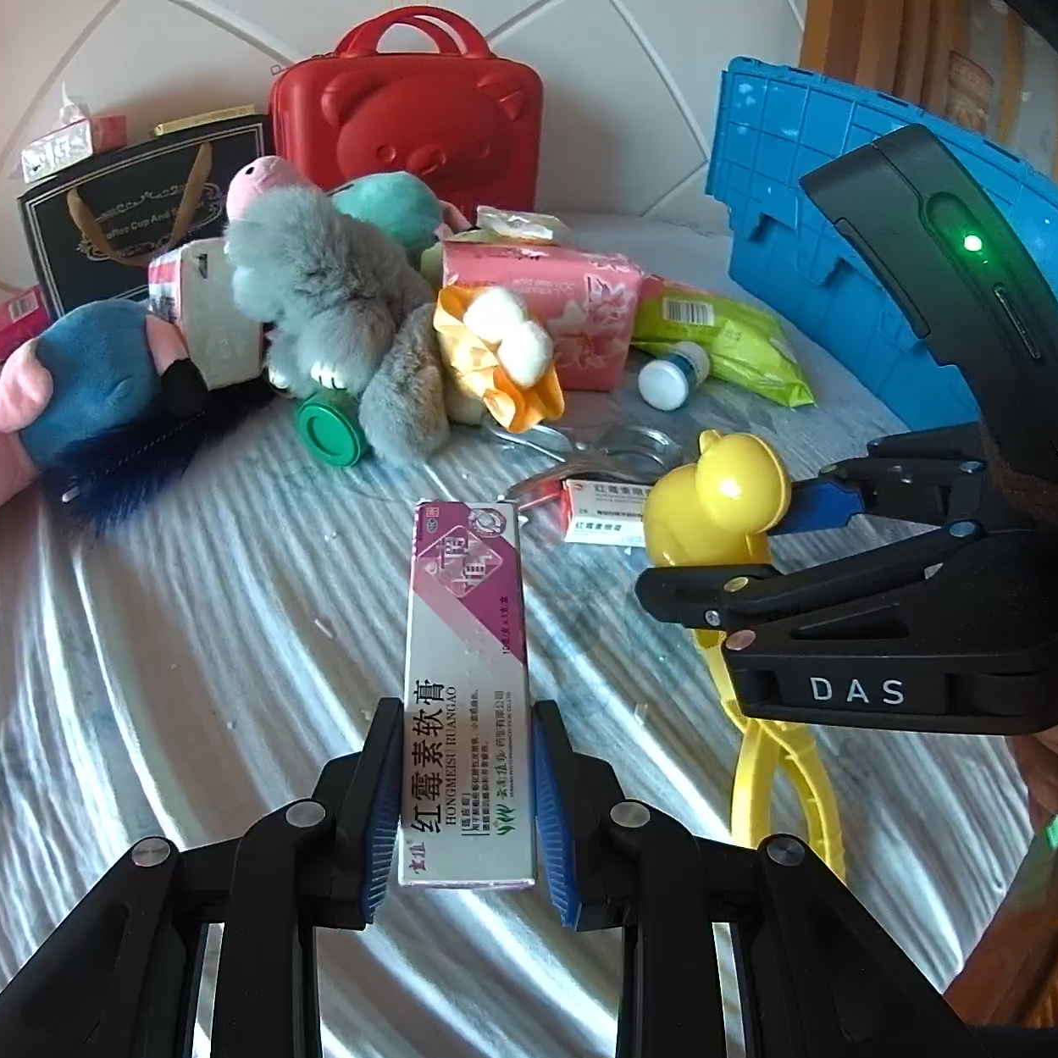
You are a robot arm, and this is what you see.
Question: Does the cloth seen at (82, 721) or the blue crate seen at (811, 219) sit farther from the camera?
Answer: The blue crate.

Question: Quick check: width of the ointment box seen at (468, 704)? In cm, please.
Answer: Approximately 2.9 centimetres.

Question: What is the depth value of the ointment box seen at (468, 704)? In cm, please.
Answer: Approximately 11.5 centimetres.

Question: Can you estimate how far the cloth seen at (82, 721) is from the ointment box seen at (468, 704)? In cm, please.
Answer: Approximately 17.9 centimetres.

